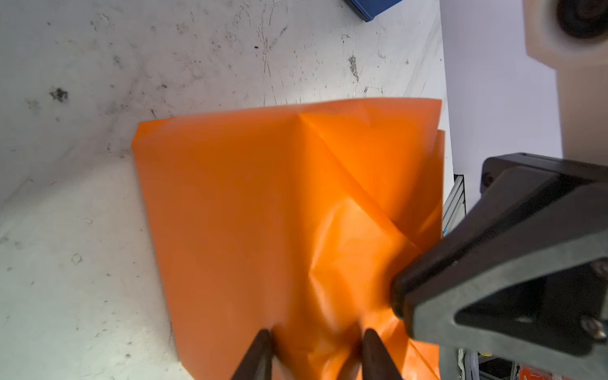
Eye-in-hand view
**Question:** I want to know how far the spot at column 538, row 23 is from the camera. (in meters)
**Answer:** 0.095 m

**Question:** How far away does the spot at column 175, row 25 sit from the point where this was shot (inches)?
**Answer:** 6.6 in

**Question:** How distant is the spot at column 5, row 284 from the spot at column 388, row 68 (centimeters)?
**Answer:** 39.3 cm

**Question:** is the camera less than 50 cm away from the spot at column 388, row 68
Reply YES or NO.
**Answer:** YES

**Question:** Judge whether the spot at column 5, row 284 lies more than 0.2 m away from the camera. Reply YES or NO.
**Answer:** NO

